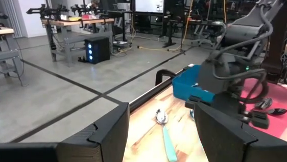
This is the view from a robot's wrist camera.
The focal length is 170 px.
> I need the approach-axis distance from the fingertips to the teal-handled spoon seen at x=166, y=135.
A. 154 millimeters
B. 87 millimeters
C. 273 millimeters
C
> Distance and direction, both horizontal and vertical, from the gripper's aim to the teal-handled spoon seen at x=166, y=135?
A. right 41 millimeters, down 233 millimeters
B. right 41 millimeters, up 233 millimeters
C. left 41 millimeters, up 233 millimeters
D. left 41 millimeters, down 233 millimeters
A
